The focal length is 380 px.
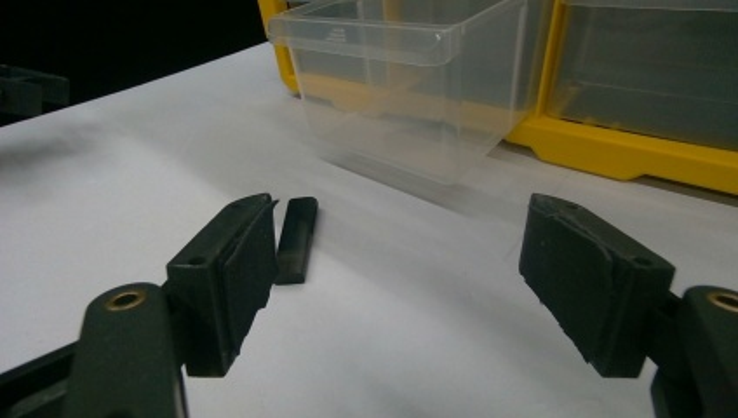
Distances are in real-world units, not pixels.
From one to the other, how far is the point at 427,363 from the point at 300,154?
19.5 cm

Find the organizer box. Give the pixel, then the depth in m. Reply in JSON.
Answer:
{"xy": [627, 148], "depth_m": 0.212}

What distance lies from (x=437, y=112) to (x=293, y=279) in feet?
0.34

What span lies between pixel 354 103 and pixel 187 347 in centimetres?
16.7

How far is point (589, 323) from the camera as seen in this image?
3.04 inches

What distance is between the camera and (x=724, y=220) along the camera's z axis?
0.19 metres

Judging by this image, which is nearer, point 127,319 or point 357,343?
point 127,319

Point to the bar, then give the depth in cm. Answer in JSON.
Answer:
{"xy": [296, 237], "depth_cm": 20.0}

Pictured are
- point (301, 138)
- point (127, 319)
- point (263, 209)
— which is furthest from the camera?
point (301, 138)

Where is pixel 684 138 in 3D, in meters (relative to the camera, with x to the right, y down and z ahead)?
(0.172, -0.038, 0.204)

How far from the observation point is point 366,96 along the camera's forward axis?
0.20m

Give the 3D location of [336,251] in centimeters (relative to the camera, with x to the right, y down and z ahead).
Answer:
(-1.7, 2.3, 20.2)

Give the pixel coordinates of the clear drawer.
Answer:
(409, 86)

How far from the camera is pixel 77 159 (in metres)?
0.32

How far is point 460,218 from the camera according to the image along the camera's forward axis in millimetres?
214

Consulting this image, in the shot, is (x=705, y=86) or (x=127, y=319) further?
(x=705, y=86)

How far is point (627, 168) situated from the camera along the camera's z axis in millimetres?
218

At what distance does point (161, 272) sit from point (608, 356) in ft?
0.67

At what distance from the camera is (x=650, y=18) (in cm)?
18.7

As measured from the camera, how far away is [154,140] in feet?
1.12
